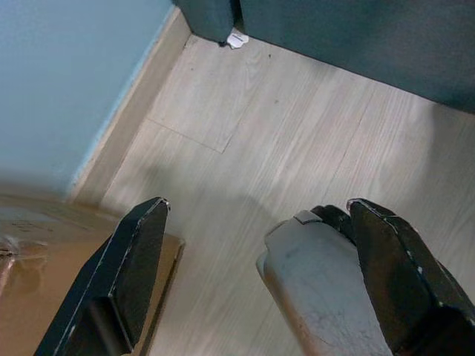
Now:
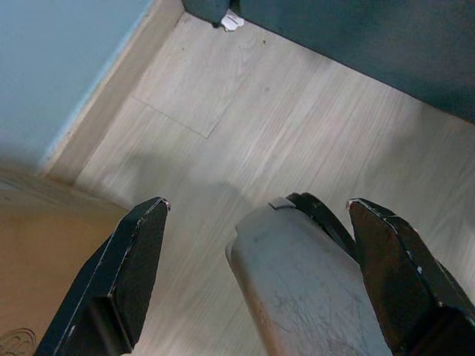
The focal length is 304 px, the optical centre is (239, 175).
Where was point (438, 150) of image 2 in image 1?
[452, 147]
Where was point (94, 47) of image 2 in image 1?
[110, 78]
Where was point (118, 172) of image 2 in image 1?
[139, 192]
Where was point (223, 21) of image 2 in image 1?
[228, 40]
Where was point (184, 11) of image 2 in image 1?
[191, 34]
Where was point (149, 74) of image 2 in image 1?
[162, 96]
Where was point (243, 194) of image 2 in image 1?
[261, 205]
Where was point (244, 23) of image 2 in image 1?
[249, 40]
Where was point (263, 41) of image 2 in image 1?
[269, 56]
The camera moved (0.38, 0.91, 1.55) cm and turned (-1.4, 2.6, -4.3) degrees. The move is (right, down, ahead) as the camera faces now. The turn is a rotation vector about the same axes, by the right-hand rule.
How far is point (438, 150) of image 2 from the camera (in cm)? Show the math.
Same point in image 1: (452, 147)
Lens distortion: small
Corrected for the turn = (452, 147) rotated by (1.4, -2.6, 4.3) degrees = (434, 156)
Parallax in y = 156 - 150 = 6 px, too small to triangulate
Depth by eye ≈ 49.2 cm
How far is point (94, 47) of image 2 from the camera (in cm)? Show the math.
Same point in image 1: (110, 78)
Lens distortion: small
Corrected for the turn = (110, 78) rotated by (1.4, -2.6, 4.3) degrees = (100, 57)
Parallax in y = 57 - 47 = 10 px
Pixels from centre = 57 - 175 = -118 px
Depth = (focal length × move down - pixels from centre × move ahead) / parallax = (304 × 0.91 - (-118) × 1.55) / 10 = (276.64 - (-182.9)) / 10 = 459.54 / 10 = 46.0 cm
